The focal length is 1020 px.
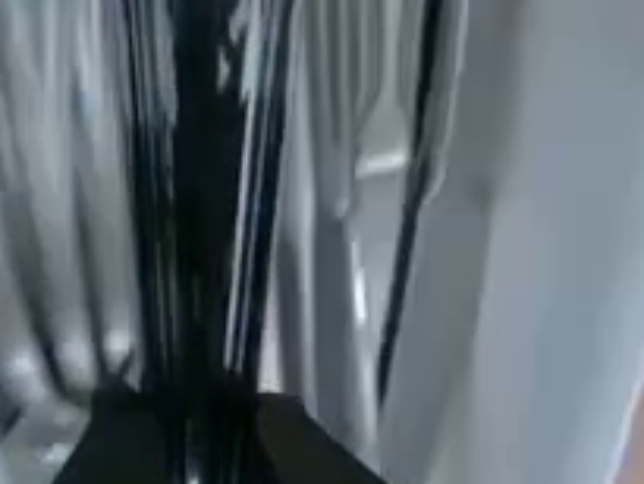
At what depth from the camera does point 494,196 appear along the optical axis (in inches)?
8.52

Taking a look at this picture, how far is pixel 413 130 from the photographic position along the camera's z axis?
0.194 metres

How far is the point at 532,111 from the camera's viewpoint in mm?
207

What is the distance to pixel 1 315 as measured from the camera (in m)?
0.190

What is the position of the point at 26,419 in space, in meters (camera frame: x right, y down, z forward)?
(-0.062, 0.038, 0.207)

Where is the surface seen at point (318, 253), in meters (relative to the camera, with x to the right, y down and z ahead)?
(-0.001, 0.002, 0.195)

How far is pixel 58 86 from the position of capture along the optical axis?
0.162 meters

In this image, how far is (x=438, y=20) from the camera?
0.184m

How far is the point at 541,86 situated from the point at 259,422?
0.123 m

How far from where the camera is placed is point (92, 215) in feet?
0.587

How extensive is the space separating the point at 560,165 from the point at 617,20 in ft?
0.100

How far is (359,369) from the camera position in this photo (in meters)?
0.220

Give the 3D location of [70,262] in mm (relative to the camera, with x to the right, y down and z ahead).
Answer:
(-46, 4, 184)

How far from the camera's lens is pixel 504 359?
0.810 ft
